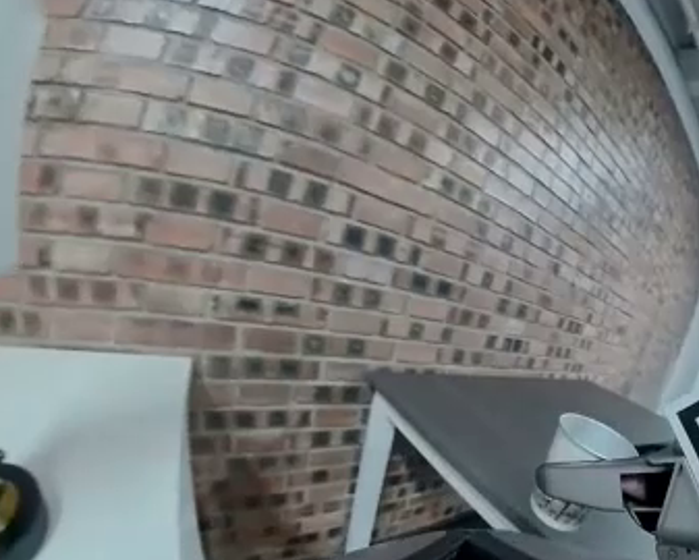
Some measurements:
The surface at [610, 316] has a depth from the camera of 115 centimeters.
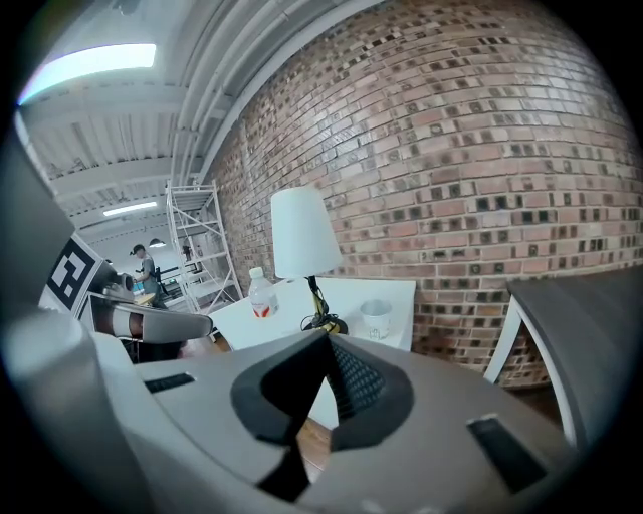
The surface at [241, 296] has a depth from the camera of 191 centimeters.
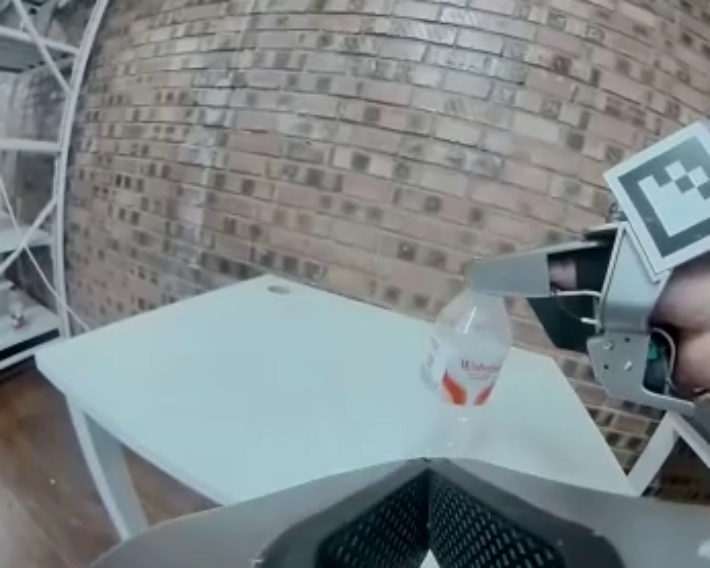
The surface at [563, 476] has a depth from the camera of 29 centimeters.
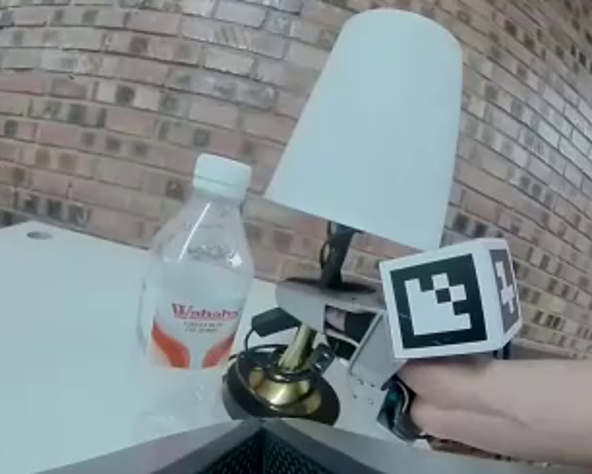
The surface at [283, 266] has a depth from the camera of 70 centimeters.
